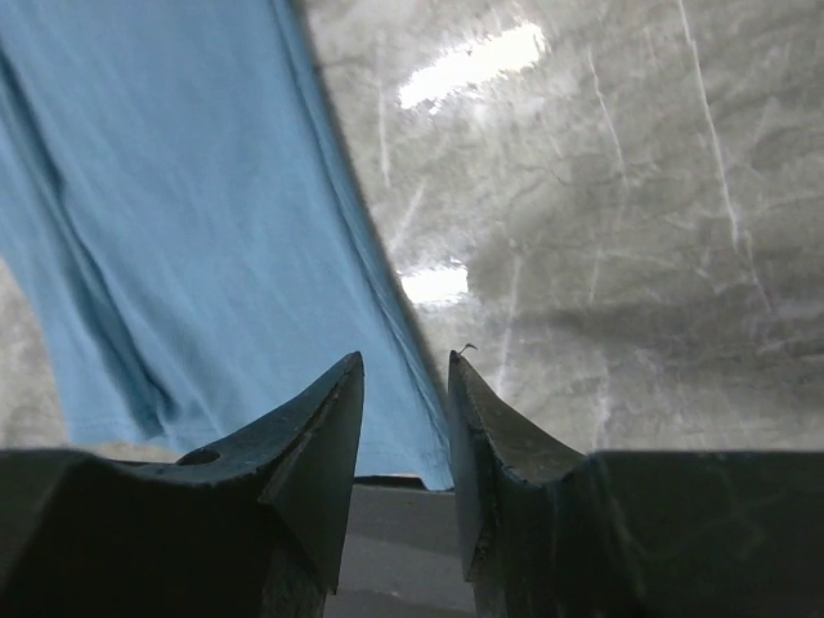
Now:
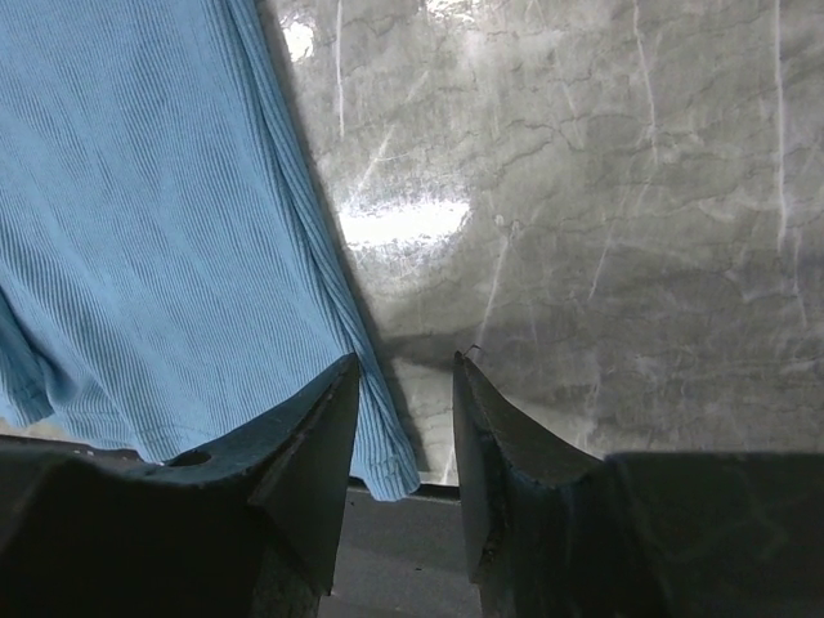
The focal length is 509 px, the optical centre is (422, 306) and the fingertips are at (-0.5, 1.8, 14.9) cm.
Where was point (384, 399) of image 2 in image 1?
[431, 399]
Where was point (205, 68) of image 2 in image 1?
[285, 144]
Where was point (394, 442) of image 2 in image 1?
[441, 435]
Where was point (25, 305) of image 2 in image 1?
[144, 342]
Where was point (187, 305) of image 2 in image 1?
[271, 331]
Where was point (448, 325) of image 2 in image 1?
[479, 333]
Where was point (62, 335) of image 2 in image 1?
[173, 364]
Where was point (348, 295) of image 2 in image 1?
[397, 310]
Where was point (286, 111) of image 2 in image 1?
[345, 171]
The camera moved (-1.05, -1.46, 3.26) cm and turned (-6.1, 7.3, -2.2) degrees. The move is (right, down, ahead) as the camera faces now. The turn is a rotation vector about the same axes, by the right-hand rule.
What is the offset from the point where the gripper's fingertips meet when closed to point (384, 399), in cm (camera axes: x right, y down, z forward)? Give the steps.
In image 1: (431, 399)
Lens distortion: small
Corrected for the turn = (431, 399) rotated by (6.1, -7.3, 2.2) degrees = (364, 343)
Parallax in y = 343 - 399 = -56 px
Pixels from centre = 343 - 306 = 37 px
Depth = (focal length * move down - pixels from centre * move ahead) / parallax = (509 * (-1.46) - 37 * 3.26) / (-56) = (-743.14 - 120.62) / (-56) = -863.76 / (-56) = 15.4 cm
Right of the camera = (x - centre x) * depth / focal length = (384 - 422) * 15.4 / 509 = -1.1 cm
Down from the camera = (y - centre y) * depth / focal length = (399 - 306) * 15.4 / 509 = 2.8 cm
Offset = (right, down, depth) - fingertips = (-1.1, 2.8, 15.4) - (-0.5, 1.8, 14.9) = (-0.6, 1.0, 0.5) cm
If I closed now, would that point be between the fingertips? yes
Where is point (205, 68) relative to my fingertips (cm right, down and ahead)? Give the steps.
In image 1: (285, 144)
Lens distortion: small
Corrected for the turn = (285, 144) rotated by (6.1, -7.3, 2.2) degrees = (213, 66)
Parallax in x = 213 - 205 = 8 px, too small to triangulate
Depth by eye: about 13.9 cm
Right of the camera = (x - centre x) * depth / focal length = (205 - 422) * 13.9 / 509 = -5.9 cm
Down from the camera = (y - centre y) * depth / focal length = (68 - 306) * 13.9 / 509 = -6.5 cm
Offset = (right, down, depth) - fingertips = (-5.9, -6.5, 13.9) - (-0.5, 1.8, 14.9) = (-5.4, -8.3, -1.0) cm
If I closed now, would that point be between the fingertips? no
